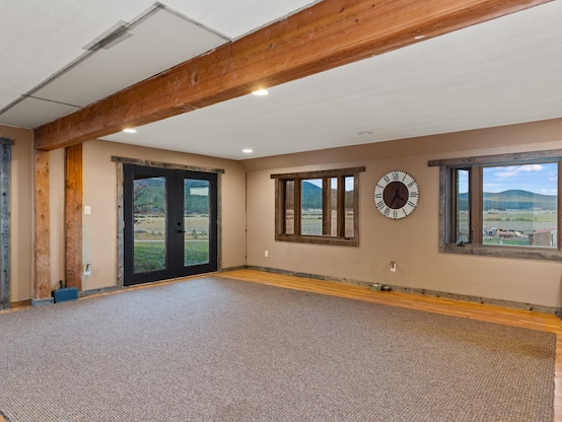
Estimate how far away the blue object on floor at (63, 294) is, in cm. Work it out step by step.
Edge pixels: (52, 296), (78, 292)
Real span ~ 36.8 cm
Span in the image = sqrt((78 - 52)**2 + (296 - 292)**2) = 26 px
Focal length ~ 350 px
Depth = focal length * real span / span in the image = 350 * 36.8 / 26 = 495.4 cm
